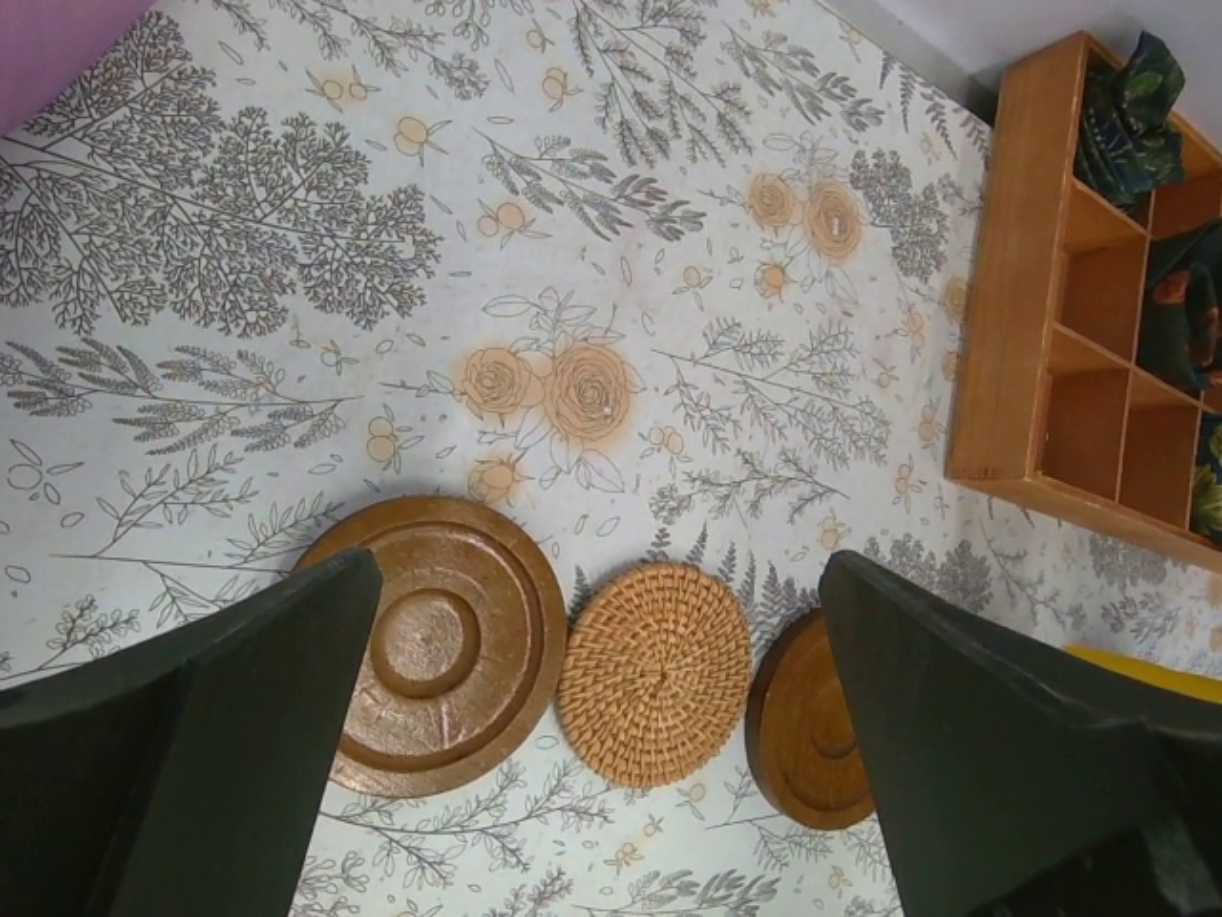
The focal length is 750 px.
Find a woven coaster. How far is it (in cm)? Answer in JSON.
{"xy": [655, 679], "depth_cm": 32.1}
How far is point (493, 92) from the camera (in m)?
0.294
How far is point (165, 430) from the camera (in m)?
0.239
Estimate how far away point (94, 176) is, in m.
0.230
